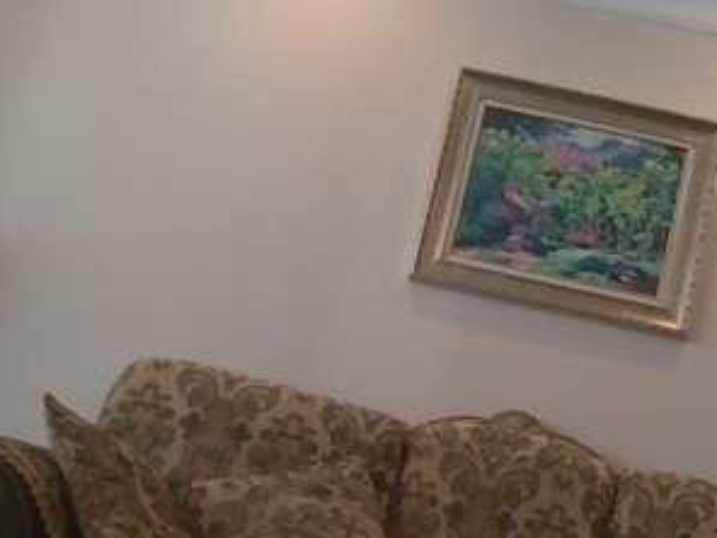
Operator: how far away is the patterned sofa from the camera in this shot
(in m) Digits only.
Robot: 2.19
Operator: If I'm looking through this camera, how far away is the framed painting (m)? Digits only.
Robot: 2.63
Operator: Does the framed painting measure wider than 1.6m across?
Robot: No
